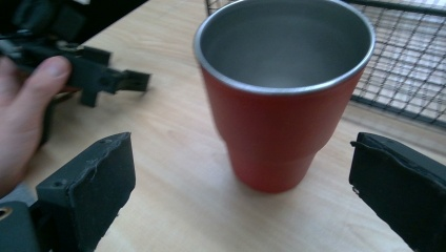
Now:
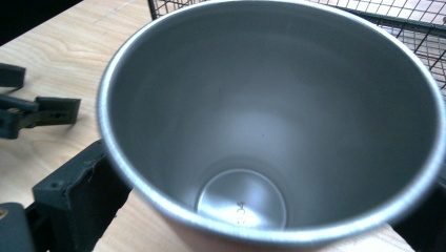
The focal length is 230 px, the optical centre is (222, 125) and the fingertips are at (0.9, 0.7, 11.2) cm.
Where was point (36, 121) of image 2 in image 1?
[125, 85]
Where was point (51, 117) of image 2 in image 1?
[133, 84]
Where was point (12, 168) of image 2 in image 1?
[106, 120]
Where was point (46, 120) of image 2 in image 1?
[131, 86]
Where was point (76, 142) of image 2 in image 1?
[147, 105]
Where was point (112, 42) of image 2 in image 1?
[172, 33]
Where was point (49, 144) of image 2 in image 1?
[129, 105]
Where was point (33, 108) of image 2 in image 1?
[124, 76]
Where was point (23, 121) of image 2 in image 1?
[120, 83]
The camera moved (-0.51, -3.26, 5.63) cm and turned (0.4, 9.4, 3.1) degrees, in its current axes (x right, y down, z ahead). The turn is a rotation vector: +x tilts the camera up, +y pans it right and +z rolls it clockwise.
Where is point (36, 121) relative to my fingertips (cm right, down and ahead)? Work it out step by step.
Same point in image 1: (125, 85)
Lens distortion: small
Corrected for the turn = (125, 85) rotated by (-0.4, -9.4, -3.1) degrees = (75, 90)
Disparity in x = 75 - 36 = 39 px
Pixels from centre = 75 - 222 = -147 px
Depth = (focal length × move right - pixels from centre × move ahead) / disparity = (230 × (-0.51) - (-147) × 5.63) / 39 = (-117.3 - (-827.61)) / 39 = 710.31 / 39 = 18.2 cm
Right of the camera ≈ -14.9 cm
Down from the camera ≈ -0.4 cm
From the fingertips = (right, down, depth) - fingertips = (-14.9, -0.4, 18.2) - (0.9, 0.7, 11.2) = (-15.8, -1.1, 7.0) cm
Between the fingers? no
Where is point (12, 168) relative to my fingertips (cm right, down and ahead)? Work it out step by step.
Same point in image 1: (106, 120)
Lens distortion: small
Corrected for the turn = (106, 120) rotated by (-0.4, -9.4, -3.1) degrees = (54, 129)
Disparity in x = 54 - 12 = 42 px
Pixels from centre = 54 - 222 = -168 px
Depth = (focal length × move right - pixels from centre × move ahead) / disparity = (230 × (-0.51) - (-168) × 5.63) / 42 = (-117.3 - (-945.84)) / 42 = 828.54 / 42 = 19.7 cm
Right of the camera ≈ -18.2 cm
Down from the camera ≈ 3.7 cm
From the fingertips = (right, down, depth) - fingertips = (-18.2, 3.7, 19.7) - (0.9, 0.7, 11.2) = (-19.1, 3.0, 8.5) cm
Between the fingers? no
